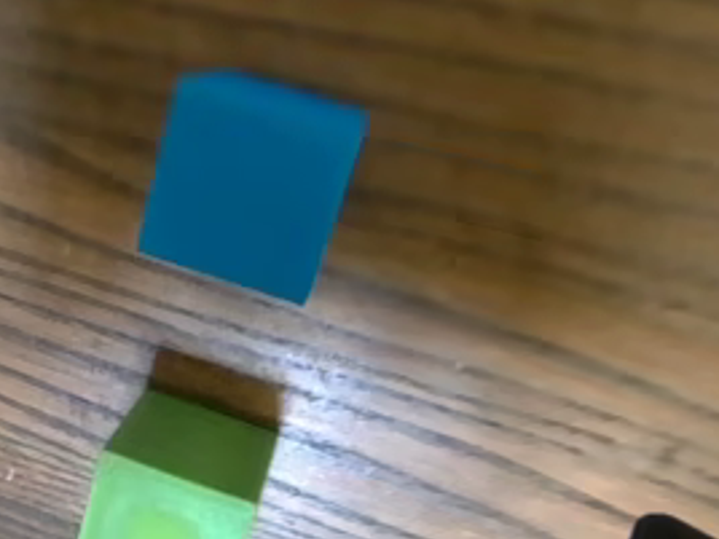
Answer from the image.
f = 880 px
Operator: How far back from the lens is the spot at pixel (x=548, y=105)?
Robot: I'd estimate 14.2 cm.
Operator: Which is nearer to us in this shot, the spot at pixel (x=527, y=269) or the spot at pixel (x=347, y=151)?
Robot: The spot at pixel (x=347, y=151) is closer to the camera.
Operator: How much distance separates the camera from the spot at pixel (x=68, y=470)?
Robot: Roughly 16.0 cm from the viewpoint.
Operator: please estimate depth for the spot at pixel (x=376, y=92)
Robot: Somewhere near 14.1 cm.
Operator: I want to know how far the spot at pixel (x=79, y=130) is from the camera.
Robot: Close to 14.4 cm.
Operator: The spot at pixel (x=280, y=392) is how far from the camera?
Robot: 15.5 cm or so.
